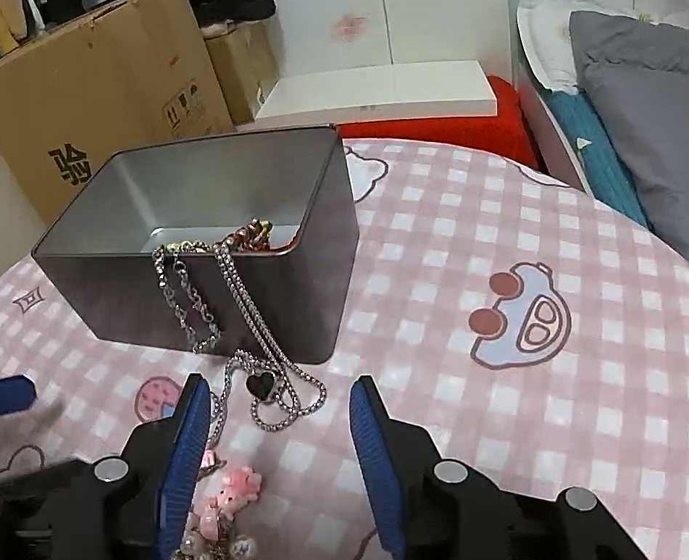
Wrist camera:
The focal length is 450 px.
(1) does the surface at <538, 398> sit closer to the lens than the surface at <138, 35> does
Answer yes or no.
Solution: Yes
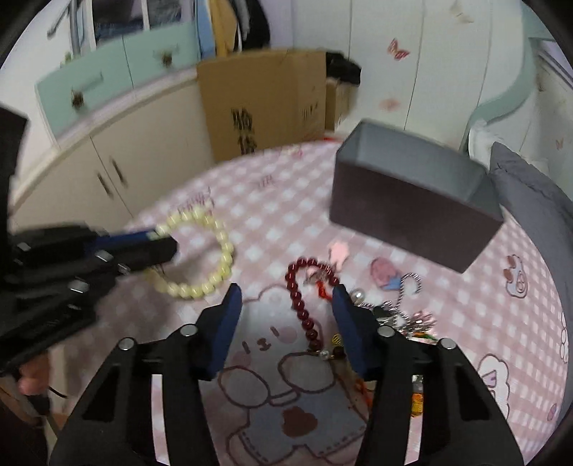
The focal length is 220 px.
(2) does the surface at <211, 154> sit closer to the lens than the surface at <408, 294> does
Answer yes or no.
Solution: No
